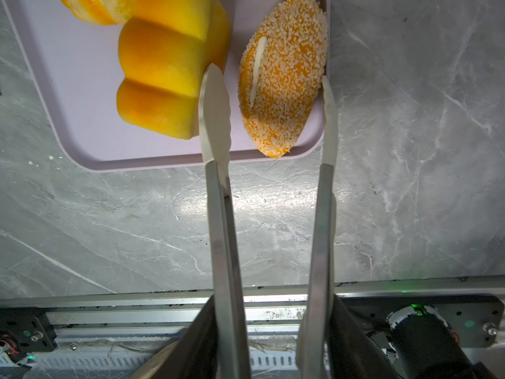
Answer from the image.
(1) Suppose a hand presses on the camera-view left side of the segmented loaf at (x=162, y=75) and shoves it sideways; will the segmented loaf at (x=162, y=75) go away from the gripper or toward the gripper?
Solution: toward the gripper
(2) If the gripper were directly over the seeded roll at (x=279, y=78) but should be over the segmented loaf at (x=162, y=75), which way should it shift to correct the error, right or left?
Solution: left
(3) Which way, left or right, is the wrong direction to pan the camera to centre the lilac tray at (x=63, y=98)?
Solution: right
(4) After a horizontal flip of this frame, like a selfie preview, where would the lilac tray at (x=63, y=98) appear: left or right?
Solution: right
